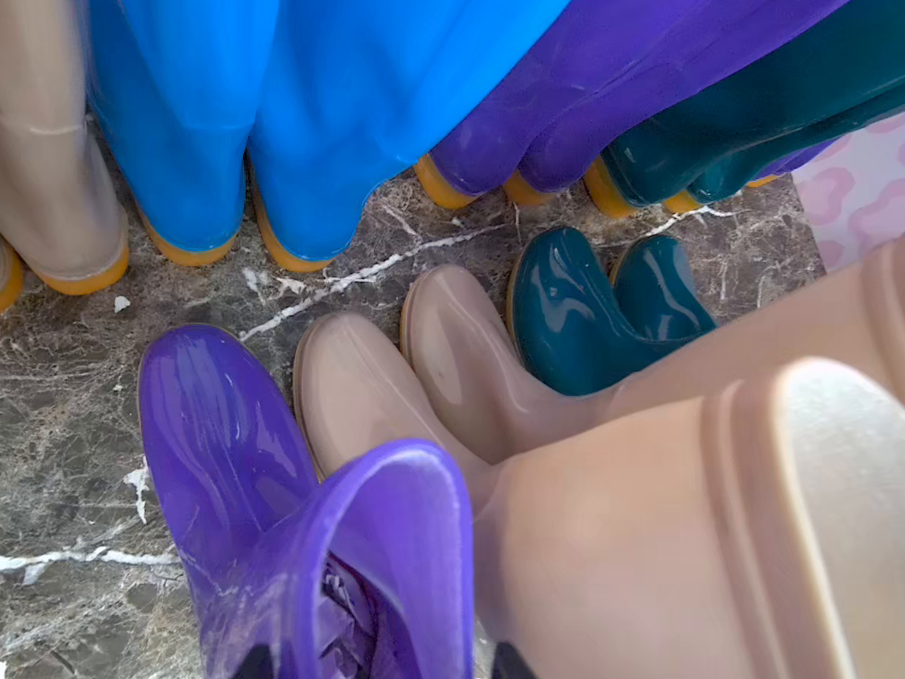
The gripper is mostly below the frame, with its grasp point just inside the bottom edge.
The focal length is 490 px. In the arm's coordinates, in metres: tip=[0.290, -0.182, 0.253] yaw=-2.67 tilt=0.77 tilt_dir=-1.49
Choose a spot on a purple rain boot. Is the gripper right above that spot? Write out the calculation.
Purple rain boot: at (670, 19)
Where the gripper would land: (251, 559)
Error right in the picture ≈ 0.152 m
Error up in the picture ≈ 0.232 m
Picture right, in the arm's axes = (cos(yaw), sin(yaw)) = (cos(-2.67), sin(-2.67)) = (-0.891, -0.454)
Picture up, in the arm's axes = (-sin(yaw), cos(yaw)) = (0.454, -0.891)
Move = error right · picture right + error up · picture up = 0.152 · (-0.891, -0.454) + 0.232 · (0.454, -0.891) = (-0.030, -0.276) m
New position = tip + move = (0.290, -0.182) + (-0.030, -0.276) = (0.260, -0.458) m
Distance to move = √((-0.030)² + (-0.276)²) = 0.278 m
Lined up (within 0.02 m)? 0.278 ≥ 0.02, so no
